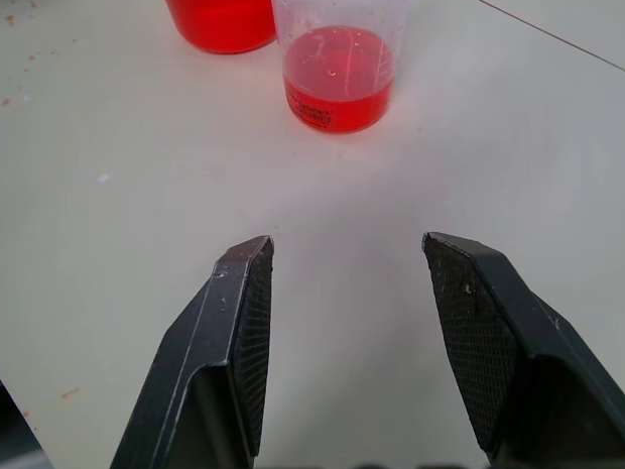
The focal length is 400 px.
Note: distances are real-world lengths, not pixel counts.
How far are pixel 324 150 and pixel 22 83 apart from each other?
0.673ft

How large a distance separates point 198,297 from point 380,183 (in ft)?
0.511

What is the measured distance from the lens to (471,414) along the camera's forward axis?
75 mm

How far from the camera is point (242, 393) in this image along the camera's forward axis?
64 millimetres

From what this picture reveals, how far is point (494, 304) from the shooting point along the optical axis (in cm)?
6.6

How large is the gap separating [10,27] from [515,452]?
1.255ft

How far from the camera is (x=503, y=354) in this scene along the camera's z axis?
6.3 centimetres

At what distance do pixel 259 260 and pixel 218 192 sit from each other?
0.137 meters

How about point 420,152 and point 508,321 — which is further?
point 420,152

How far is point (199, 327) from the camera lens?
0.065m

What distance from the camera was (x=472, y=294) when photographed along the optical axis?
7.3 cm

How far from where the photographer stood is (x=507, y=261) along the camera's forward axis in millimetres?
73

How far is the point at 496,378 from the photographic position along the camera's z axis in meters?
0.065

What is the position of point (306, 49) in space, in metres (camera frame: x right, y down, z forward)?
(-0.003, -0.090, 0.194)

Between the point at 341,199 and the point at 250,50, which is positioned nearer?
the point at 341,199

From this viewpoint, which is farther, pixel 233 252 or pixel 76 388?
pixel 76 388

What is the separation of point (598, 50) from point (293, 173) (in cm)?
21.9

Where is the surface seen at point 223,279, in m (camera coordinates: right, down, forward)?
(-0.016, 0.008, 0.073)

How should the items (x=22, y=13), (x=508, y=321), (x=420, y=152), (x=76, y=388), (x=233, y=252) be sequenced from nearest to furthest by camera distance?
(x=508, y=321)
(x=233, y=252)
(x=76, y=388)
(x=420, y=152)
(x=22, y=13)

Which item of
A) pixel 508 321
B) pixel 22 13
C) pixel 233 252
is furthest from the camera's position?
pixel 22 13

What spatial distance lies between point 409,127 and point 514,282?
0.177 metres

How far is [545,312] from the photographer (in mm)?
63

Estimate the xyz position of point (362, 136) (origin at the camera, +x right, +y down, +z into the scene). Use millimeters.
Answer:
(28, -56, 228)
